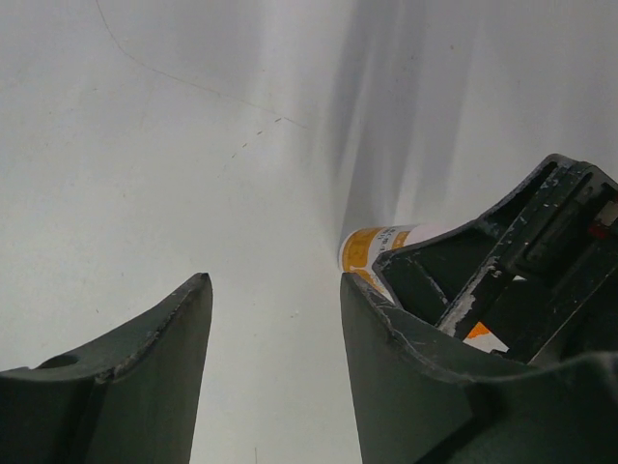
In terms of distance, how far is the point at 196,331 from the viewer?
4.71 inches

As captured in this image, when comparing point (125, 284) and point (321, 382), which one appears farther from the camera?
point (321, 382)

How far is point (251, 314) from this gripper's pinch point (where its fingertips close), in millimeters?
150

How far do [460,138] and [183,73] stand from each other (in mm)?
270

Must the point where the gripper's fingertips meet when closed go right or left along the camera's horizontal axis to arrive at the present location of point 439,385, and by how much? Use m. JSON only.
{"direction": "right", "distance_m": 0.030}

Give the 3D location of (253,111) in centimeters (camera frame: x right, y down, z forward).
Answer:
(-4.1, -8.7, 30.0)

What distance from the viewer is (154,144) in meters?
0.262

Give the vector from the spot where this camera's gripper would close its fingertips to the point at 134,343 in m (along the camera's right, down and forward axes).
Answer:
(-0.023, 0.004, -0.066)

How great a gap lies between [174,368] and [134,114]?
0.209 m

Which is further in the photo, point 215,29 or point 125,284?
point 215,29

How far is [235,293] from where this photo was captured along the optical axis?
0.286 m

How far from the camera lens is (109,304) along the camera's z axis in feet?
0.798

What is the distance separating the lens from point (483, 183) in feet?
1.405

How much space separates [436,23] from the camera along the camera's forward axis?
0.407 metres

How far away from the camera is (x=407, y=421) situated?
7.1 centimetres

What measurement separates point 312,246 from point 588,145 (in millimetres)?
421

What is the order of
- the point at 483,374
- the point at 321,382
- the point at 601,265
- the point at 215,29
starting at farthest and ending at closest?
the point at 321,382
the point at 215,29
the point at 601,265
the point at 483,374

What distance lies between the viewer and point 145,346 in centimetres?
8.2

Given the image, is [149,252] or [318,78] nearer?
[149,252]

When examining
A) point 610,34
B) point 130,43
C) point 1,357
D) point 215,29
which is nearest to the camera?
point 1,357

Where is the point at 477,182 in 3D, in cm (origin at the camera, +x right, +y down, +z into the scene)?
(16.6, -4.9, 42.4)

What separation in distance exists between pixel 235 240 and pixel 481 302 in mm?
163

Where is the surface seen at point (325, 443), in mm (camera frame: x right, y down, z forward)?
(12, 161, 317)

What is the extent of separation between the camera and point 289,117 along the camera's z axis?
12.41 inches

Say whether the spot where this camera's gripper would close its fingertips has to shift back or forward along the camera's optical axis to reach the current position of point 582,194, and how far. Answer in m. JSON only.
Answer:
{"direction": "forward", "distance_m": 0.025}

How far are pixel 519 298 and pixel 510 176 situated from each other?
0.963 ft

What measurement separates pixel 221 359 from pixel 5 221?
155mm
